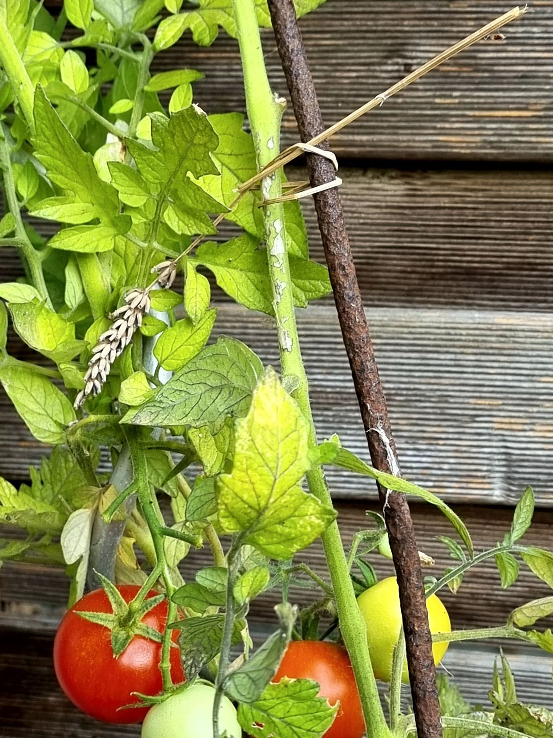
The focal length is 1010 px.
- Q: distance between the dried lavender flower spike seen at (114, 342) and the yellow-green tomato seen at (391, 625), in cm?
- 18.2 centimeters
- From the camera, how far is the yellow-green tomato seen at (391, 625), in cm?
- That's 46.6 centimeters.
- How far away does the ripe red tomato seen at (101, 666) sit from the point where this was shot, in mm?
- It's about 458 millimeters away.
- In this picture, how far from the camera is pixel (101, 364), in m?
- Roughly 0.430 meters.
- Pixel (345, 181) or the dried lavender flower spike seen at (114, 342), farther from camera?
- pixel (345, 181)
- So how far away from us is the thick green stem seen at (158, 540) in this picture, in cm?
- Around 45.0 centimeters.
